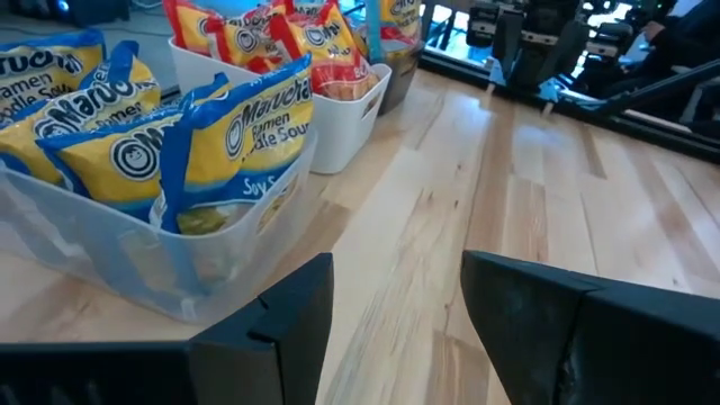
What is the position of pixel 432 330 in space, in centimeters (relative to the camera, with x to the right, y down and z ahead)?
(4.5, 8.2, 24.0)

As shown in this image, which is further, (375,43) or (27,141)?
(375,43)

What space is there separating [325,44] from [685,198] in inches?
20.55

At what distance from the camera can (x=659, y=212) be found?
0.45m

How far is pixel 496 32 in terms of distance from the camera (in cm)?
46.1

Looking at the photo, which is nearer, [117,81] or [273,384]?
[273,384]

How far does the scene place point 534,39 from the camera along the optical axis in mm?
462

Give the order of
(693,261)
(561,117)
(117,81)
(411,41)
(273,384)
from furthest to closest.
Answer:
(561,117) → (411,41) → (693,261) → (117,81) → (273,384)

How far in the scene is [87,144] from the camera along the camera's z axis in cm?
17.1

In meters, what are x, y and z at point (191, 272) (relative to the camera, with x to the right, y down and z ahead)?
(-0.088, 0.034, 0.186)

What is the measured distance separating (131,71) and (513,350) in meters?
0.28

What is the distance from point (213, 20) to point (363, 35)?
17.2cm

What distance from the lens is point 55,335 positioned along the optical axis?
189 mm

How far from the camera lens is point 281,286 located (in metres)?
0.08

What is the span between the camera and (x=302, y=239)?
287 mm

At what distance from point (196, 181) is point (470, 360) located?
189mm

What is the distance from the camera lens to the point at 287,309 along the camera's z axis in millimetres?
69

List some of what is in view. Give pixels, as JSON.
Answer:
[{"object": "clear bin", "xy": [101, 264]}]
